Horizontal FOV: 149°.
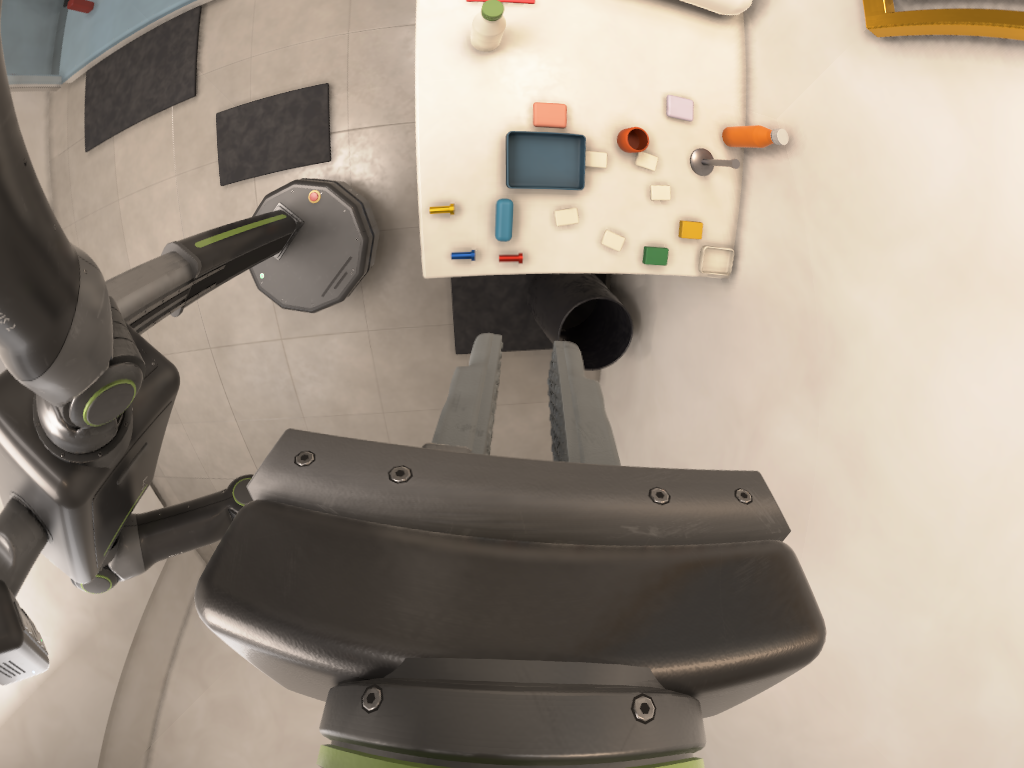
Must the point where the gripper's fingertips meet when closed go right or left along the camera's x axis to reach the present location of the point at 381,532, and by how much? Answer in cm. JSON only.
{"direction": "left", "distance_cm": 2.7}

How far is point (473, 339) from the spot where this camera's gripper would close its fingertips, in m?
1.63

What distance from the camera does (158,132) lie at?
101.2 centimetres

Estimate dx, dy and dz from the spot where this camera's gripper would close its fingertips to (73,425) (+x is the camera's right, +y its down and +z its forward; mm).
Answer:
(-395, 48, 24)

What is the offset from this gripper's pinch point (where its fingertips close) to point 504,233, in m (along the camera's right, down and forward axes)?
(-0.021, -0.293, 0.586)

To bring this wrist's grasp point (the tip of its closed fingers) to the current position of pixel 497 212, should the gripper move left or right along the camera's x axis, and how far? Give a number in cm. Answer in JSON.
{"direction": "left", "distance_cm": 3.5}

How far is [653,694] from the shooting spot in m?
0.04

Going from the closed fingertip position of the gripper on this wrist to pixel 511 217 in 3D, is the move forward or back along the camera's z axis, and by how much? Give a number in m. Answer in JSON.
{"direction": "forward", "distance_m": 0.574}

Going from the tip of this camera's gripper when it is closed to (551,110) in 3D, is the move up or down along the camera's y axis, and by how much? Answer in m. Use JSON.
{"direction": "up", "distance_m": 0.536}

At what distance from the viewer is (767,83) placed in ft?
1.86

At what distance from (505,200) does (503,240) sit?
0.273ft

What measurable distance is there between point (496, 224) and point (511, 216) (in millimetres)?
34

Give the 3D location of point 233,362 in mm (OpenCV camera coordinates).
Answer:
(-1432, -111, 1660)

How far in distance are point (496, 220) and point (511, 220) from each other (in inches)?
1.19

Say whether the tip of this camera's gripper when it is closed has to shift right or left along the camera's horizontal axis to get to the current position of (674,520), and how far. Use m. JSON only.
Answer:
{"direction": "right", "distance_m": 0.025}

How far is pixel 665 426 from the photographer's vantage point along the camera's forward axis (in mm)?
1324

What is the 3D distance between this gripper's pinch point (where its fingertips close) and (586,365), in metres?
1.30

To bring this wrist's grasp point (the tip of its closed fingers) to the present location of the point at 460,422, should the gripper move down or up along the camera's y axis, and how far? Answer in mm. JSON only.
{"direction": "down", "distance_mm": 21}

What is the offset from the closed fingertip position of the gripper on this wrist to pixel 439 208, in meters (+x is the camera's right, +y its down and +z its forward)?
(-0.151, -0.341, 0.559)

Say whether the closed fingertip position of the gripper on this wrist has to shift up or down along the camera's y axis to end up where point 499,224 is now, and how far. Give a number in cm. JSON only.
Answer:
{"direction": "up", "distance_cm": 30.9}
